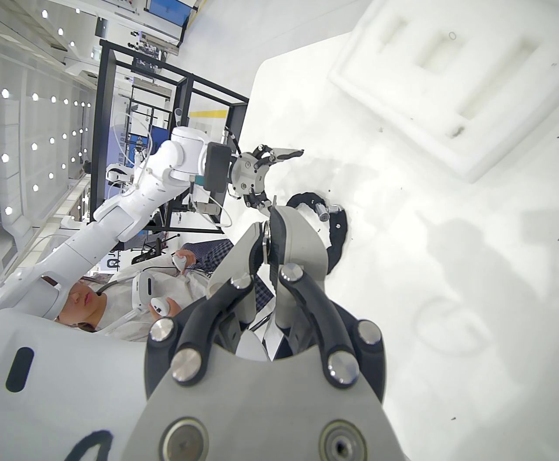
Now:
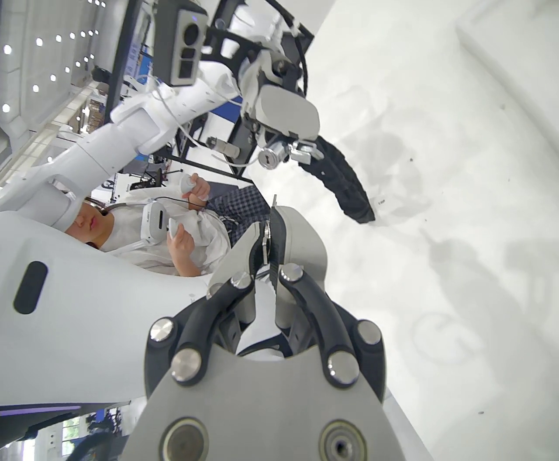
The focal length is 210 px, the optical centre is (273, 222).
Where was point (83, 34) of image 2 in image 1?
[74, 133]
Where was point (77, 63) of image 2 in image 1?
[73, 159]
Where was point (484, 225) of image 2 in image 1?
[399, 233]
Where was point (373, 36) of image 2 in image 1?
[286, 98]
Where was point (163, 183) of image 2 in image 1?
[163, 251]
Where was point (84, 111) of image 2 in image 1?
[83, 199]
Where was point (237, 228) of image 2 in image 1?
hidden
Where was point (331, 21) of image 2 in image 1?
[257, 92]
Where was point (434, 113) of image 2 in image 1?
[339, 148]
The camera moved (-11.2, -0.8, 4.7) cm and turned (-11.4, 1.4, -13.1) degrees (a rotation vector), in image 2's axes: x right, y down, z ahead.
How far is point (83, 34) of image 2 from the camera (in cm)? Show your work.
In image 1: (74, 133)
Lens distortion: too large to triangulate
Depth by eye ≈ 381.5 cm
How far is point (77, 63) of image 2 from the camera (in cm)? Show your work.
In image 1: (73, 159)
Lens distortion: too large to triangulate
Depth by eye ≈ 409.9 cm
